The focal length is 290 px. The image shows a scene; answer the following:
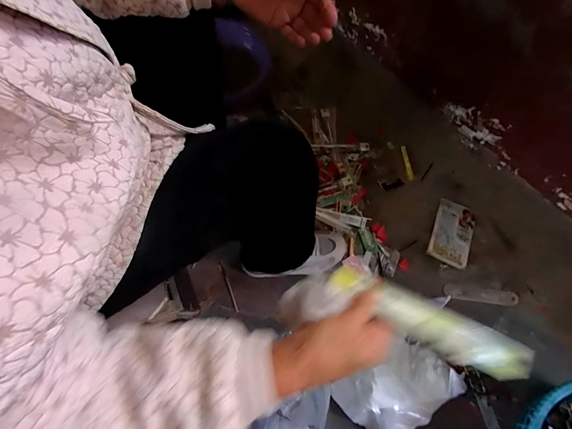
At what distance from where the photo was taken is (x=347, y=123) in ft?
3.473

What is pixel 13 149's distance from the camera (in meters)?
0.175

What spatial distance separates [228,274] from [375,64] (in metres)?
0.809

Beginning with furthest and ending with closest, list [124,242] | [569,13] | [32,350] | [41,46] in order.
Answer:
[569,13] → [124,242] → [41,46] → [32,350]

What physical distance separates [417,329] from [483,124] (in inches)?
30.39

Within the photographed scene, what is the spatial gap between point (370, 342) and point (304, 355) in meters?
0.070

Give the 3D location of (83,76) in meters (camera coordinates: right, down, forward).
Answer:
(-0.149, -0.102, 0.216)

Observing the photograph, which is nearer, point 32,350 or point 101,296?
point 32,350

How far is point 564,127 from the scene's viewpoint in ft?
2.244

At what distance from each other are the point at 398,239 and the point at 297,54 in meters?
0.714

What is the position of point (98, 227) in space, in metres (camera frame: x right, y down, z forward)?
(-0.120, 0.008, 0.188)

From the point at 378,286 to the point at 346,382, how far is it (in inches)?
16.97

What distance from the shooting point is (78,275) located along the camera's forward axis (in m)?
0.170

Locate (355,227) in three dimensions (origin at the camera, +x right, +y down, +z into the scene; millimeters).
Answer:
(175, 33, 743)

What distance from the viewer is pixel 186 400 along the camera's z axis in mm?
236

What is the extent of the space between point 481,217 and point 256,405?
30.79 inches

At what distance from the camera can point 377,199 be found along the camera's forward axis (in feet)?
2.550

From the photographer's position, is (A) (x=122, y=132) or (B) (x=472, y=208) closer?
(A) (x=122, y=132)

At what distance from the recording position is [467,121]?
0.846 meters

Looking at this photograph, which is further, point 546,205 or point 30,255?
point 546,205

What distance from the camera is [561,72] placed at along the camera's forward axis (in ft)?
2.119

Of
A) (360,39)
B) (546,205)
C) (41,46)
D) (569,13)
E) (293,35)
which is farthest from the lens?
(360,39)

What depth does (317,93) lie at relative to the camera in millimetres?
1053
